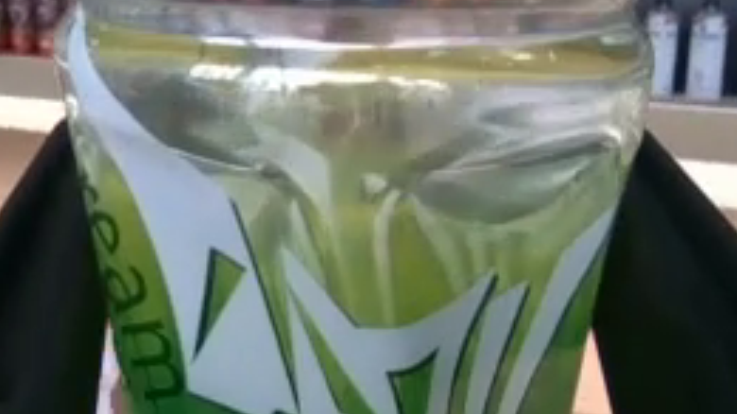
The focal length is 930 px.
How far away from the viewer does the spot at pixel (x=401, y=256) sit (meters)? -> Looks like 0.086 m.
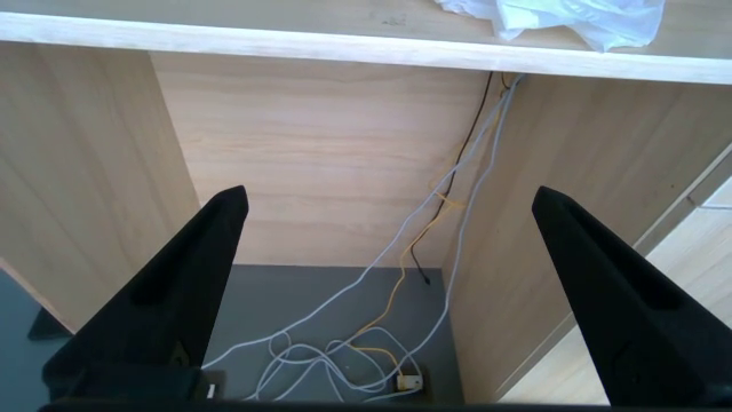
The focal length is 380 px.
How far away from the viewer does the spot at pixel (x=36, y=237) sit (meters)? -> Looks like 0.508 m.
